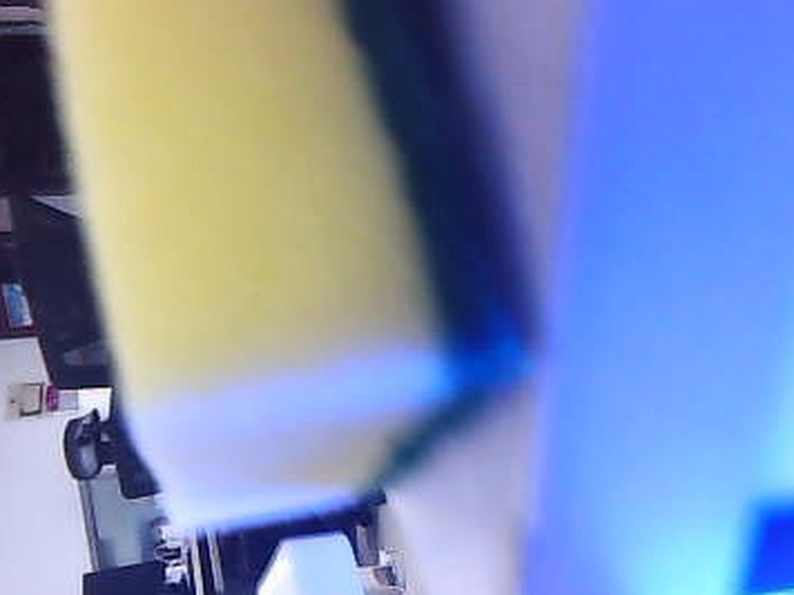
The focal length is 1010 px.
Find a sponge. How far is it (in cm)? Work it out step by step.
Position in the image: (228, 179)
Edge pixels: (82, 222), (482, 139)
Size in pixels = √((482 - 82)² + (222 - 139)²) = 409 px
True size ≈ 3.4 cm
Depth = focal length × true size / size in pixels = 1010 × 3.4 / 409 = 8.4 cm
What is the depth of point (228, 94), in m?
0.081
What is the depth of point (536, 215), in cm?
7.8
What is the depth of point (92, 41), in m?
0.082
